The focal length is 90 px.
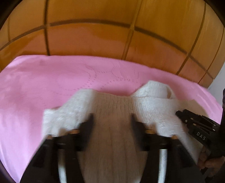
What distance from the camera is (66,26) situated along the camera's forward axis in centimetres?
23.4

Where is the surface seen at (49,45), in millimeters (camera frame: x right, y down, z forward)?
(-292, -228, 278)

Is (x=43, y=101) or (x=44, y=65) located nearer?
(x=43, y=101)

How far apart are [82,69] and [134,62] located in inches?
10.10

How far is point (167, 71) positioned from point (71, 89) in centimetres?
50.8

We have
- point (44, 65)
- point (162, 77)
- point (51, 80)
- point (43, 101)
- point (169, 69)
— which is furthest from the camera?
point (169, 69)

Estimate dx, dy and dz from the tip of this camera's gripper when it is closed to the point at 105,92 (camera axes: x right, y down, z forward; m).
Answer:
(-0.015, -0.039, 0.080)

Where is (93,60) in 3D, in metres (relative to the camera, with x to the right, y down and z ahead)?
(-0.070, -0.126, 0.305)

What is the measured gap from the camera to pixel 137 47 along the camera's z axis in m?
0.332

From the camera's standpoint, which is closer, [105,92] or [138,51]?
[105,92]

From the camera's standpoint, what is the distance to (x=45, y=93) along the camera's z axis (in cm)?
16.8

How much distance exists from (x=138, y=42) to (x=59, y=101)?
0.362 m

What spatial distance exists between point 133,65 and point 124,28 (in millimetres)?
164

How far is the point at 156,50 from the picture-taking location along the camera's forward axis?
33.6cm

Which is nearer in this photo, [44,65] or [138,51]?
[44,65]

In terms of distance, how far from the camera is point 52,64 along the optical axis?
251mm

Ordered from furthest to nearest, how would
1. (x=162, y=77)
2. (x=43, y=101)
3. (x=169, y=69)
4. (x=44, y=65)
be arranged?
(x=169, y=69)
(x=162, y=77)
(x=44, y=65)
(x=43, y=101)

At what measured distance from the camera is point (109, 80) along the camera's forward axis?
0.245 metres

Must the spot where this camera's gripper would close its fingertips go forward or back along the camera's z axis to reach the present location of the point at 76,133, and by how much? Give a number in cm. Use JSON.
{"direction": "back", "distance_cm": 5.6}

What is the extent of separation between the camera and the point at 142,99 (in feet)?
0.625

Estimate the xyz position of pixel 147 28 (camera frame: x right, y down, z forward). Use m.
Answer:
(0.148, -0.270, 0.255)

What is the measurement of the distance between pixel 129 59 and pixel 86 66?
0.698 feet

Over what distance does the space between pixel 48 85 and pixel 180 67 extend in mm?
652

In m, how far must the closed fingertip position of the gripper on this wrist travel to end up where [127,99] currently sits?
0.073

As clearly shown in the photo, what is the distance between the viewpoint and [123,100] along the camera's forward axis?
0.186 meters

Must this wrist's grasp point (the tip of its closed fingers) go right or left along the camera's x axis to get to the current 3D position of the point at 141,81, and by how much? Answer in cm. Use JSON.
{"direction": "right", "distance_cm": 9.7}

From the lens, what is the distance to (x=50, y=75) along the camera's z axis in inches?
8.35
